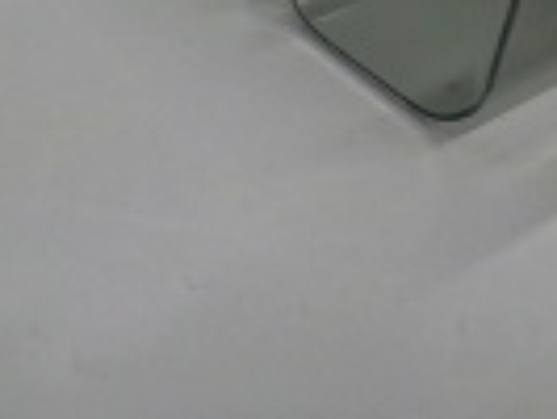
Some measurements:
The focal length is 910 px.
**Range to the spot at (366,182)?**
17.5 cm

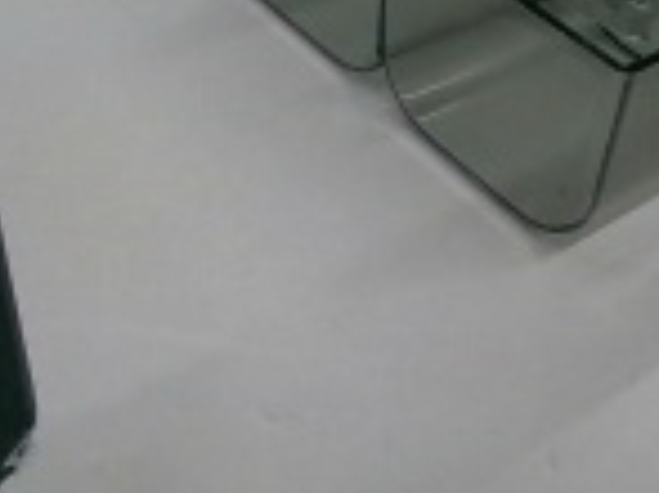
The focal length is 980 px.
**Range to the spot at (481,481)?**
15.0 cm

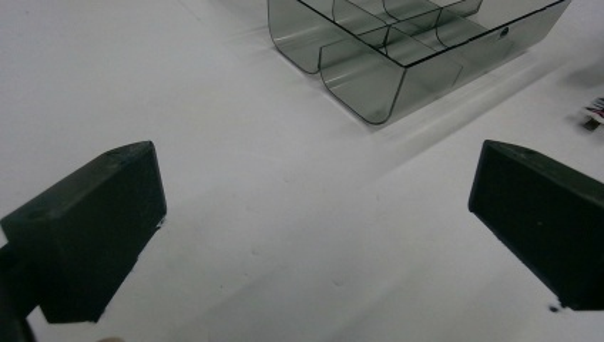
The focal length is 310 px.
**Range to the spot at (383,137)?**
18.0 cm

